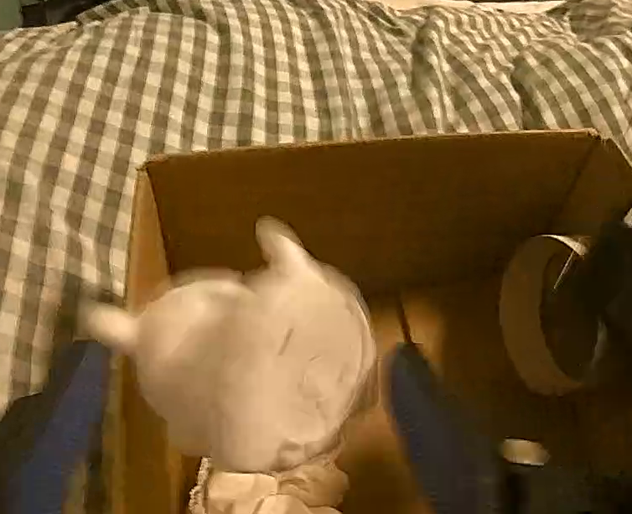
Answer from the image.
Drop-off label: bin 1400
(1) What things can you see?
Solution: I can see a cardboard box, a white animal-like figure, a tape-like ring, checked cloth and blue gripper fingers.
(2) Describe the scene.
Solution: A pale object with ear-like points is between two blue gripper fingers, blurred as if moving. Below it is an open brown container holding a ring-shaped item, and cloth is spread out behind.
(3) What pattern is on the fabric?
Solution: Checkered
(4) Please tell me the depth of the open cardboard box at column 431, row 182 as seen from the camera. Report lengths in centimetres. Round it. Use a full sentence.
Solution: In camera coordinates, the open cardboard box at column 431, row 182 has a depth of 22cm.
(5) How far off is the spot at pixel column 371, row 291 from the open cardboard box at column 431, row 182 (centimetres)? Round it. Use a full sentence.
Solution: The real-world distance between the open cardboard box at column 431, row 182 and the spot at pixel column 371, row 291 is approximately 8cm.
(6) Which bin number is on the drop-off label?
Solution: Bin 1400
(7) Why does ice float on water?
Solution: Ice floats because it is less dense than liquid water.
